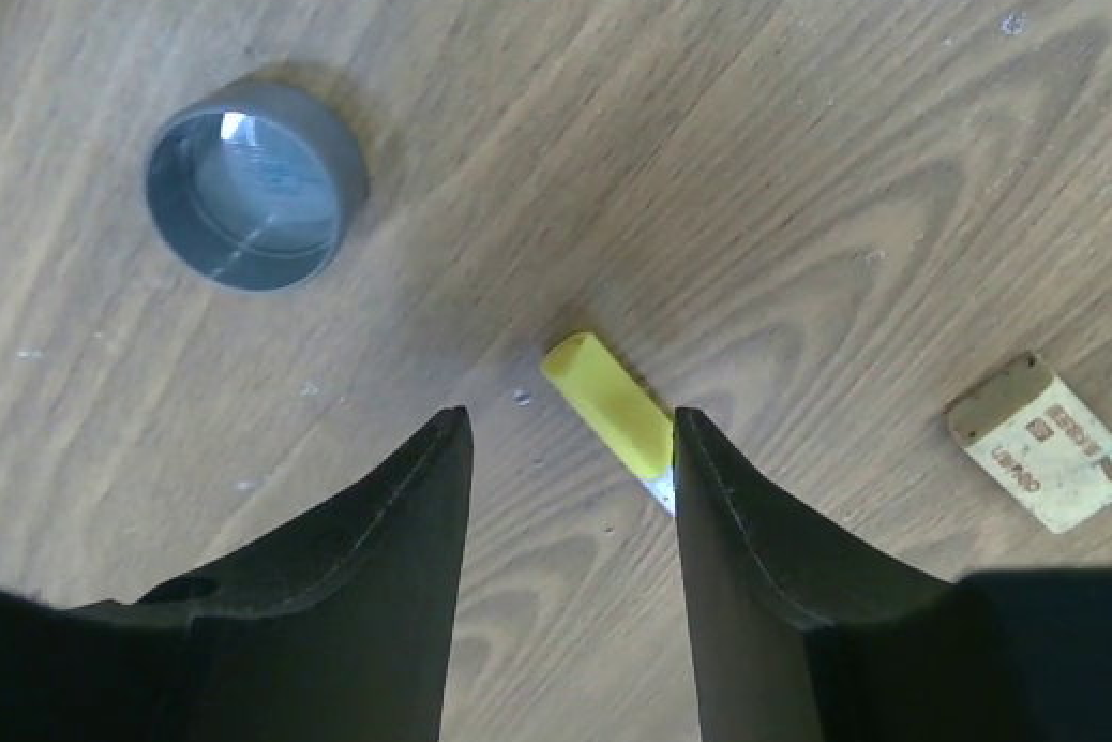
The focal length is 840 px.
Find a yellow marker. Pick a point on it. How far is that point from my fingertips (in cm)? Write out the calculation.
Where the fingertips would meet: pixel (569, 427), depth ≈ 14.9 cm
Yellow marker: pixel (581, 365), depth ≈ 15.8 cm
Ahead = object depth − fingertip depth = 15.8 − 14.9 = 0.9 cm
Right of the fingertips ≈ 0.2 cm
Down from the fingertips ≈ -1.0 cm
Straight-line distance = √(ahead² + right² + down²) = √(0.9² + 0.2² + (-1.0)²) = 1.4 cm
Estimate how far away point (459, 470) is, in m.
0.137
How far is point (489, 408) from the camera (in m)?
0.171
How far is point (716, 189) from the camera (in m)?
0.148
